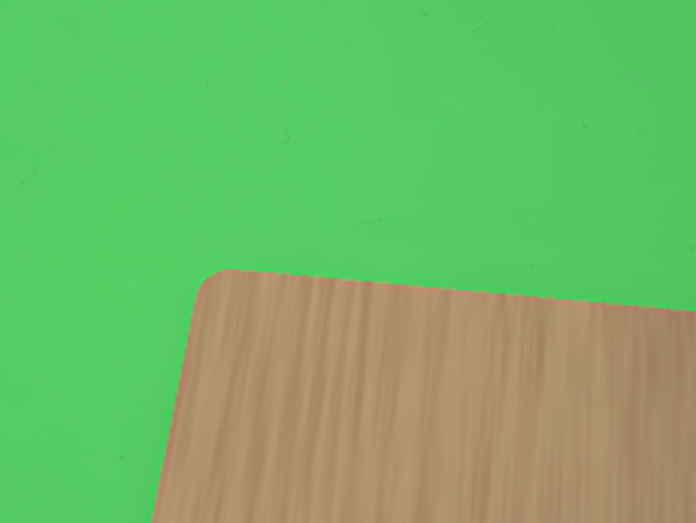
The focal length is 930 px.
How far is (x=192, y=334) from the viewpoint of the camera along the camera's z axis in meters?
0.255

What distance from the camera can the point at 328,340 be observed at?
0.254m

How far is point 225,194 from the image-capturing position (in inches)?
10.98

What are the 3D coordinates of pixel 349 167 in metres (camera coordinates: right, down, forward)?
(0.000, -0.027, 0.283)

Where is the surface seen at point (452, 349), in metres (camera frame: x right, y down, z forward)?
(0.027, 0.024, 0.252)

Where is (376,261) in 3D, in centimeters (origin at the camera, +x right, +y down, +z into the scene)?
(0.8, 0.0, 26.8)

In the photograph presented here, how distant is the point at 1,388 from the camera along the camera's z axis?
250mm

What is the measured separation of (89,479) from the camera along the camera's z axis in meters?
0.238

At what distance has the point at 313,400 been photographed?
246mm

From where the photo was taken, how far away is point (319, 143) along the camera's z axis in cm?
28.7

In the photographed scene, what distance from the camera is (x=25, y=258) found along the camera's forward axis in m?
0.270

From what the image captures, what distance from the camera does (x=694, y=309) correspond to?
26.0 cm
